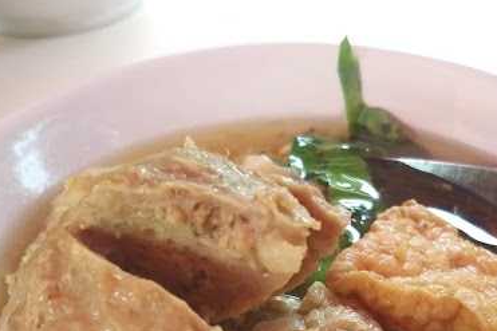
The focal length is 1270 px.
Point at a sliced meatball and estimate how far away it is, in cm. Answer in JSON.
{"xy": [190, 228], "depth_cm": 29.9}
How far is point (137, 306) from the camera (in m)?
0.28
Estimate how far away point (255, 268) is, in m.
0.30
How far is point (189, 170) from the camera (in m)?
0.30
